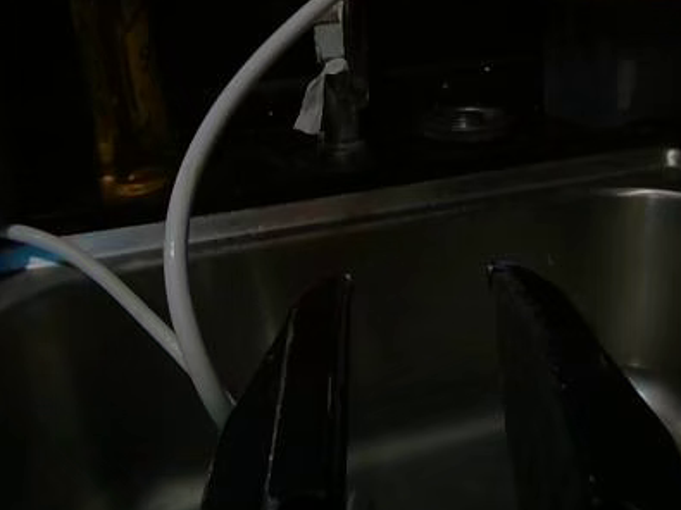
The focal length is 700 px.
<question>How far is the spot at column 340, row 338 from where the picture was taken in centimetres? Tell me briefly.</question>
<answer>That's 8.7 centimeters.</answer>
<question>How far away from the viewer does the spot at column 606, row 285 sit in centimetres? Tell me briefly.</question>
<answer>Around 52.6 centimeters.</answer>
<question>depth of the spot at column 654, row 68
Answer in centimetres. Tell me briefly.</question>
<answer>The spot at column 654, row 68 sits about 53.3 centimeters away.</answer>
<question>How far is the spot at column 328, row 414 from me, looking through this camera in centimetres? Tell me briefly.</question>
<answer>7.4 centimeters, roughly.</answer>
